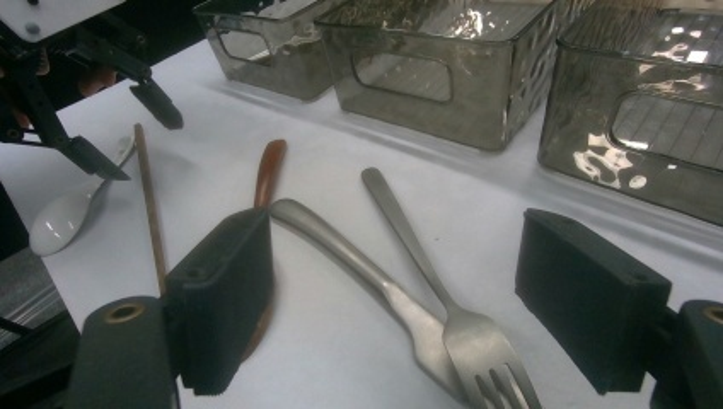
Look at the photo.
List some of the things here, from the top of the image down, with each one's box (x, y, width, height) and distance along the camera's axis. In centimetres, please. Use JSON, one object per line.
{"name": "clear gray plastic bin", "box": [539, 0, 184, 225], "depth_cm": 25.0}
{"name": "clear gray plastic bin", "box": [315, 0, 275, 150], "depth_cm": 21.8}
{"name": "clear gray plastic bin", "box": [194, 0, 149, 101], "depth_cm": 32.5}
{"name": "wooden chopstick", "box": [135, 124, 30, 171], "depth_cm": 31.6}
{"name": "white ceramic spoon", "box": [29, 136, 106, 120], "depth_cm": 29.2}
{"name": "brown wooden spoon", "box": [242, 140, 44, 221], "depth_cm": 28.4}
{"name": "silver metal fork", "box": [362, 169, 180, 240], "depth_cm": 13.6}
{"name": "silver butter knife", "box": [271, 199, 196, 203], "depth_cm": 17.1}

